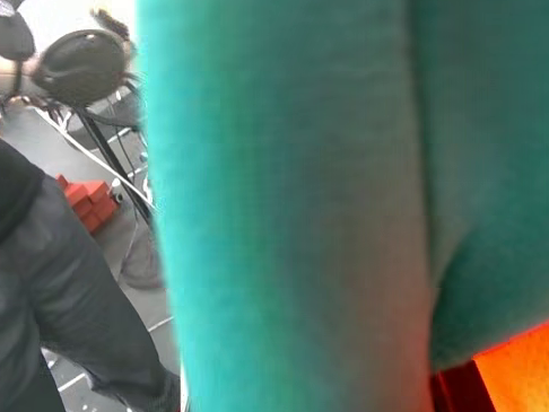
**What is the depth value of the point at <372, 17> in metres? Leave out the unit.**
0.055

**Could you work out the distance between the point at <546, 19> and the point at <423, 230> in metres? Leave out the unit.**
0.034

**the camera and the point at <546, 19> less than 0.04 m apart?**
no

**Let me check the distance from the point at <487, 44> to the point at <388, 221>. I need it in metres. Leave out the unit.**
0.029

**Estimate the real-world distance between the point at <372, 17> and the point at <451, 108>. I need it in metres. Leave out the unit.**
0.018

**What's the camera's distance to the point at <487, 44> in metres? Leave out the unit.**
0.060

